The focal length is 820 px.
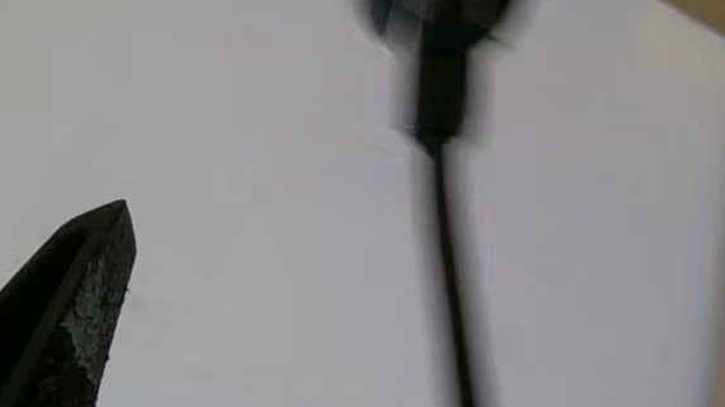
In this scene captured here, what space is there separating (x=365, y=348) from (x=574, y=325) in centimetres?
13.7

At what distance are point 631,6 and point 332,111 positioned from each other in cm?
25.3

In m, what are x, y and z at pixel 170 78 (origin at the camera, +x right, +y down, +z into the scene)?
(-0.105, -0.068, 0.455)

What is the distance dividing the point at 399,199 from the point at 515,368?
0.388ft

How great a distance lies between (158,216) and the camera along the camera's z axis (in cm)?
42.5

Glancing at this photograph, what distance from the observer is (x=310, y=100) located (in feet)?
1.572

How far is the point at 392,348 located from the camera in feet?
1.450

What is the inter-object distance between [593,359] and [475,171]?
134 mm

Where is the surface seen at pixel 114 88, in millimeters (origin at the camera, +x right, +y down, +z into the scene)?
(-132, -60, 443)

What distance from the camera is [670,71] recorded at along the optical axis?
1.921 feet

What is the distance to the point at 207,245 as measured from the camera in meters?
0.428

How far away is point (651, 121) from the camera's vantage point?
564mm

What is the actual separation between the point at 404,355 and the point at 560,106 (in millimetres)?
206

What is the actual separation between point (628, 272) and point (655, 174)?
0.255ft

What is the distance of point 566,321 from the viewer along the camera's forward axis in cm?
48.8

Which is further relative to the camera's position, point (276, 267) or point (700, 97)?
point (700, 97)

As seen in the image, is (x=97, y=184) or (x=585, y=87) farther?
(x=585, y=87)

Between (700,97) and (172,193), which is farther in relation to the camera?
(700,97)

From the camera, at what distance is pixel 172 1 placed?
0.470m

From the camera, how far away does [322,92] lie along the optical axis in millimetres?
484

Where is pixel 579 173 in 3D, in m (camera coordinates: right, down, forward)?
(0.139, -0.019, 0.528)
